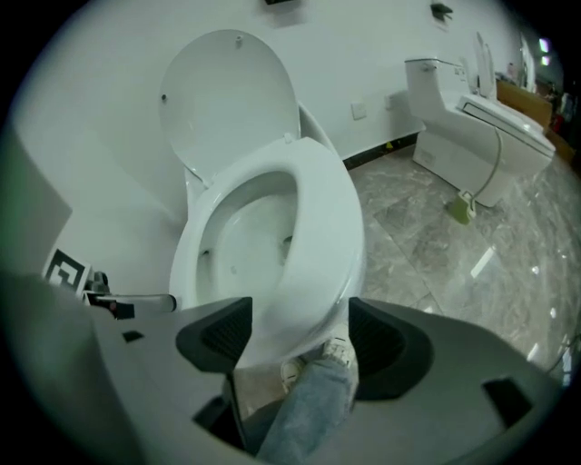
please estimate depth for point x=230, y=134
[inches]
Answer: It's roughly 11.7 inches from the lens.
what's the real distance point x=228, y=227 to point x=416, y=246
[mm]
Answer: Best guess: 685 millimetres.
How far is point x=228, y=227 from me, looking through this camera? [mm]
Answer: Close to 367 millimetres.
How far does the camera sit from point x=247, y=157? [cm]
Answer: Looks like 32.9 centimetres.
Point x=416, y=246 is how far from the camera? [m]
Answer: It's about 0.445 metres away.
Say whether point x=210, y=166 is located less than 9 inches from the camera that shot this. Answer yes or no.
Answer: No
